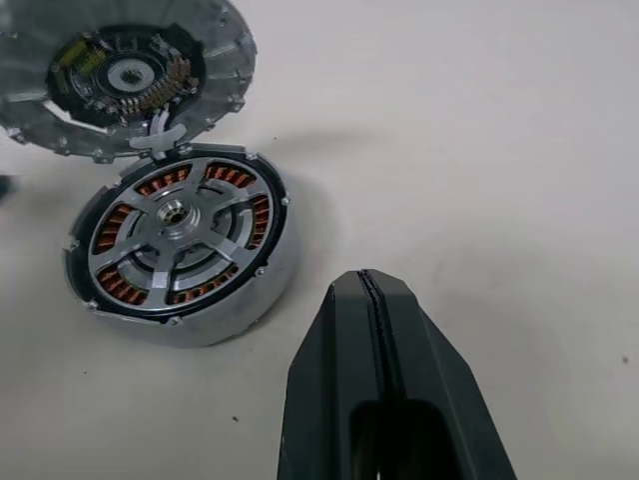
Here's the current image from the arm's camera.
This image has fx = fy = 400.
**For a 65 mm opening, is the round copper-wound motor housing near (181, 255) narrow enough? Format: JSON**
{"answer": false}

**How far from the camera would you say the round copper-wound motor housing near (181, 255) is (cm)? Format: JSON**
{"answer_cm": 15.9}

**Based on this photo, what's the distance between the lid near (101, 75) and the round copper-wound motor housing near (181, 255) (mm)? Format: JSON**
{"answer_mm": 73}

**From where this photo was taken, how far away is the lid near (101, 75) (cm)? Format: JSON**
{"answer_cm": 14.4}

